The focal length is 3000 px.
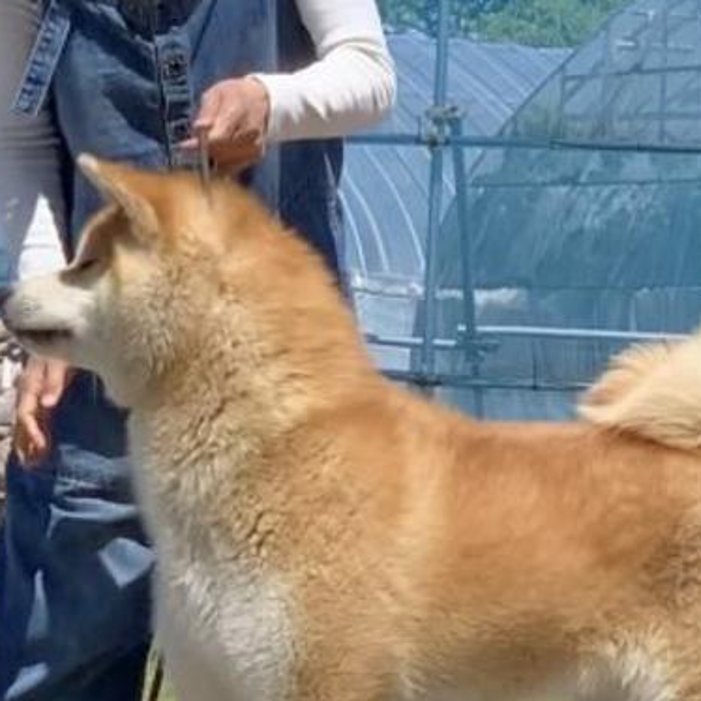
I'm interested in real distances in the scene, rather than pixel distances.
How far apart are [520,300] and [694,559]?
371 inches

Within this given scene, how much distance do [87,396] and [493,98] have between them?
9.38 m

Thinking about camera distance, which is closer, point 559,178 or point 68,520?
point 68,520

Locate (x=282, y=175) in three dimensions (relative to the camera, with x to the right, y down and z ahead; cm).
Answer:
(-13, -34, 577)

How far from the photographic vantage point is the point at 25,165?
5777 mm

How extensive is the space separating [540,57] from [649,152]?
85 centimetres

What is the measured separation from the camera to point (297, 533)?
5.23m

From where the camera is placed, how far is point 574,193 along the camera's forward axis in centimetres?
1460

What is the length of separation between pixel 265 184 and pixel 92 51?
1.34ft

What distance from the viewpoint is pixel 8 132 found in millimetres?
5760

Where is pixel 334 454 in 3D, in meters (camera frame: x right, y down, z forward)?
(-0.03, 0.18, 5.28)

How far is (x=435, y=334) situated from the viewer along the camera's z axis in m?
14.6

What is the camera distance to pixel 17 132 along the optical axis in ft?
18.9

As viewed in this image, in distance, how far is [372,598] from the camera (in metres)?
5.20

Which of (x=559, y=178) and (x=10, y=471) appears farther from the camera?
(x=559, y=178)

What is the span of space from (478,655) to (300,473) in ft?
1.47

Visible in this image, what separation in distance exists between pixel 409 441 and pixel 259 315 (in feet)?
1.14

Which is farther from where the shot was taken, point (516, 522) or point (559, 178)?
point (559, 178)

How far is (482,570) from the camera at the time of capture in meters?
5.24

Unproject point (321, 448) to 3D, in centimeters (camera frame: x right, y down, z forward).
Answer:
(-5, 17, 528)

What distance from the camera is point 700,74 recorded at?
579 inches
